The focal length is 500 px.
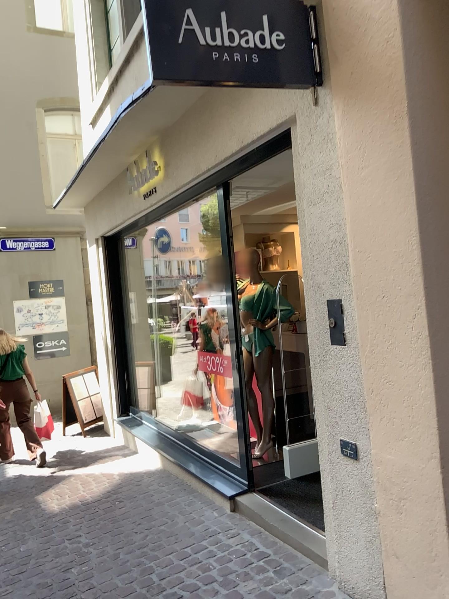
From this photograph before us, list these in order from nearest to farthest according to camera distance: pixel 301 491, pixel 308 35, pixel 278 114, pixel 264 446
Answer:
pixel 308 35 → pixel 278 114 → pixel 301 491 → pixel 264 446

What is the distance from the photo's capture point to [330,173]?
2188 millimetres

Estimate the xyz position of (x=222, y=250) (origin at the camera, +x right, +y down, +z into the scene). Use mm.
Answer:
(-24, -344, 3623)

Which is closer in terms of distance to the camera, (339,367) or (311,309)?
(339,367)

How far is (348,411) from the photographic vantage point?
2215 mm

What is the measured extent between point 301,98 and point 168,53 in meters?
0.68

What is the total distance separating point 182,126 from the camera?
361 cm

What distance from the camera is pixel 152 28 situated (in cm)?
194

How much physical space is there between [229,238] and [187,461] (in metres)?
2.10

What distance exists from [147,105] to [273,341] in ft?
6.78

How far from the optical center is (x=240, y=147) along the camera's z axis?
2.91m

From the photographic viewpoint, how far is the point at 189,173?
11.8 feet

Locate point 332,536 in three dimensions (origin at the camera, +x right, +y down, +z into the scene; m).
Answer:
(0.51, 1.14, 2.40)

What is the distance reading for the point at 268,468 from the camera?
3785mm

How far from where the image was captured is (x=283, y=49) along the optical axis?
83.6 inches

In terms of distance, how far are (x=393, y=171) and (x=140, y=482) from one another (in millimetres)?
3463

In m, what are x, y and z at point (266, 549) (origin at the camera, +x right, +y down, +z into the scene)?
(0.23, 1.43, 2.83)

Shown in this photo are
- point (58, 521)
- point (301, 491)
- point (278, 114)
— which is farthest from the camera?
point (58, 521)

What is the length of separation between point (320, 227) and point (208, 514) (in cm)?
219

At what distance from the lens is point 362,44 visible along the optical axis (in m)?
1.89

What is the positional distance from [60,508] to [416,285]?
11.1 feet

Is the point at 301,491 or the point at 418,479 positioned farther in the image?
the point at 301,491

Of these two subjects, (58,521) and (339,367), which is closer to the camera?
(339,367)
